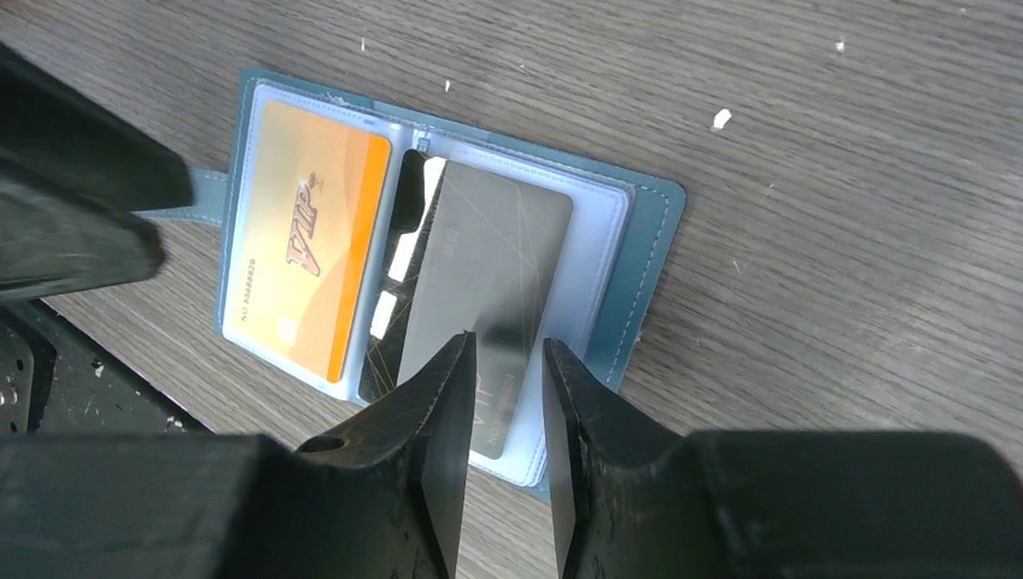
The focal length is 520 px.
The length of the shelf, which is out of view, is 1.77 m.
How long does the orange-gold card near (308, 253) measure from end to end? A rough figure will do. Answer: 9 cm.
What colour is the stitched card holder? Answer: Blue
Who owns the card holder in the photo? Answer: I can't tell from the photo who owns the card holder.
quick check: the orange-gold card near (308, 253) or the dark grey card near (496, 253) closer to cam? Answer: The dark grey card.
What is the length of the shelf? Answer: The shelf is 1.77 m long.
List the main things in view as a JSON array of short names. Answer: ["blue card holder", "orange-gold VIP card", "dark grey card", "wood-grain surface", "black gripper fingers"]
